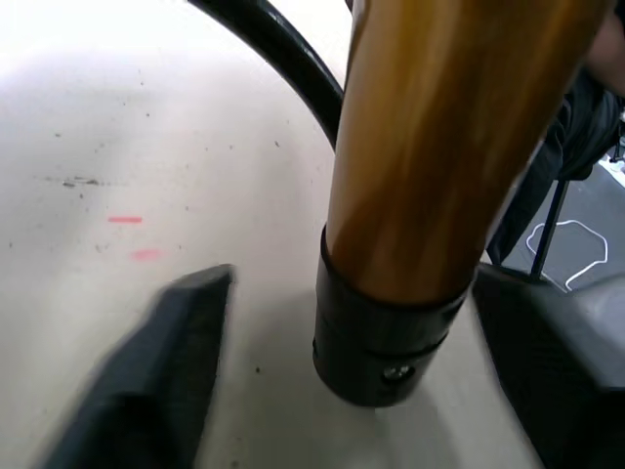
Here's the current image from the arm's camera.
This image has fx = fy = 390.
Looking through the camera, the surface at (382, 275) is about 6.6 cm away.
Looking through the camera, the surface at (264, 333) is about 10.5 cm away.
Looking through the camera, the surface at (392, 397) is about 8.9 cm away.
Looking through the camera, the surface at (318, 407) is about 9.4 cm away.
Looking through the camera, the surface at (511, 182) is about 6.3 cm away.
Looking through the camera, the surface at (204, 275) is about 8.7 cm away.
